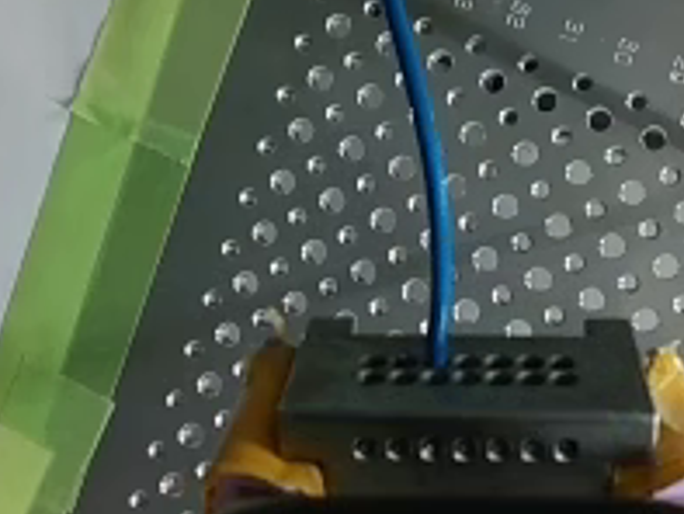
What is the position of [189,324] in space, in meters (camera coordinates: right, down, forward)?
(-0.056, 0.025, 0.395)

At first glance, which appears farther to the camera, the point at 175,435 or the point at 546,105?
the point at 175,435

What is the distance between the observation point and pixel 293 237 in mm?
384

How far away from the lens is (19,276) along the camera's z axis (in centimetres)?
41.2

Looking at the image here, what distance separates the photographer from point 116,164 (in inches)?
15.77

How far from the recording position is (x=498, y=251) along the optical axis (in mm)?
366

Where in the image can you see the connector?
(470, 376)

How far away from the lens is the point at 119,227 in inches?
15.79

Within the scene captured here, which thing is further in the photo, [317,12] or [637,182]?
[317,12]

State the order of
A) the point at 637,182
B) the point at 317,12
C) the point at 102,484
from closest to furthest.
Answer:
the point at 637,182
the point at 317,12
the point at 102,484

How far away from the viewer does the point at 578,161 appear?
14.08 inches

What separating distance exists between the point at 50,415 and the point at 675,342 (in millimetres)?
233

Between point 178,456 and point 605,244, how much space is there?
0.175m

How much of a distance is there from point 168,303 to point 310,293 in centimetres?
5.5

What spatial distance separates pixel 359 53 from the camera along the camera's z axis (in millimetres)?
377

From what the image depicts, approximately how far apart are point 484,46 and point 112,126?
142 mm

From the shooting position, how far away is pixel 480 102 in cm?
36.6

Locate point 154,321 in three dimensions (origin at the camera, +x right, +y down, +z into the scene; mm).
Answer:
(-69, 24, 399)
